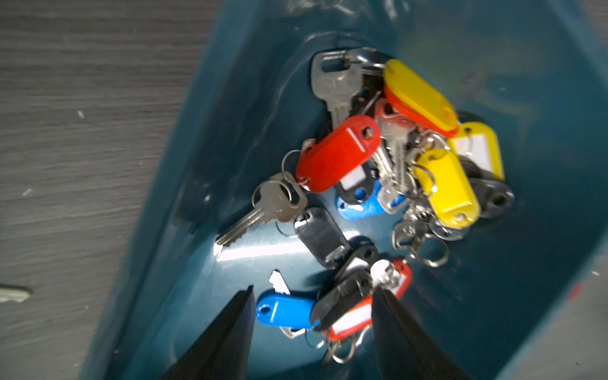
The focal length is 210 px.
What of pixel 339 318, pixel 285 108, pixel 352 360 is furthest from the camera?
pixel 352 360

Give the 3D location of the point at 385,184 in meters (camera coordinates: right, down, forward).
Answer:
(0.044, 0.001, 0.120)

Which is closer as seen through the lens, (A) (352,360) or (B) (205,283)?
(B) (205,283)

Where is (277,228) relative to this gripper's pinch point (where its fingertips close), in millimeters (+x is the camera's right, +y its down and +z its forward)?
(-18, -26, 27)

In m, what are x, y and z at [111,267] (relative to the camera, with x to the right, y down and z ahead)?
(-0.104, 0.041, 0.111)

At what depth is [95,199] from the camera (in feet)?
0.33

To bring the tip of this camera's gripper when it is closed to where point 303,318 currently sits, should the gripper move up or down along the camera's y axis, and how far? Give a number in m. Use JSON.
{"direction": "down", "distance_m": 0.031}

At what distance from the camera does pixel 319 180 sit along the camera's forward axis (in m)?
0.11

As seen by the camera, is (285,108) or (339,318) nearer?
(285,108)

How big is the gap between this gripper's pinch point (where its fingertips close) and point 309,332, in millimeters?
73

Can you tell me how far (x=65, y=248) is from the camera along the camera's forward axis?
0.10 meters

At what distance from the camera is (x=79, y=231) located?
10.3cm

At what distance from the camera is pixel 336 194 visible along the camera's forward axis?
0.401 feet

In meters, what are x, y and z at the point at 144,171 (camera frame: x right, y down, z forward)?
(-0.079, -0.005, 0.102)

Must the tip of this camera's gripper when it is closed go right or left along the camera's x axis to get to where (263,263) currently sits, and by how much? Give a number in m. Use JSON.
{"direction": "left", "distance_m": 0.027}

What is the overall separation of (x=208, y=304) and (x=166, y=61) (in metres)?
0.12

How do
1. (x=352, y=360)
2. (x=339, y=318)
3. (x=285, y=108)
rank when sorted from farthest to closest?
(x=352, y=360)
(x=339, y=318)
(x=285, y=108)

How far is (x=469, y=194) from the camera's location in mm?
115

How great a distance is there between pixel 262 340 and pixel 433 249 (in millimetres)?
129

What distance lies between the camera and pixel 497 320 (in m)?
0.11

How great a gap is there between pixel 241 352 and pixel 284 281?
0.05m

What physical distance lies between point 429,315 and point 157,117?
7.41 inches

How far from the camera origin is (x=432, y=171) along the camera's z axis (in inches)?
4.47

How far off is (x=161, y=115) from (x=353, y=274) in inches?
5.19

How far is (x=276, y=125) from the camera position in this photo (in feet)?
0.35

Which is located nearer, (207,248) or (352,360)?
(207,248)

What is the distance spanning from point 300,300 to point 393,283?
6.4cm
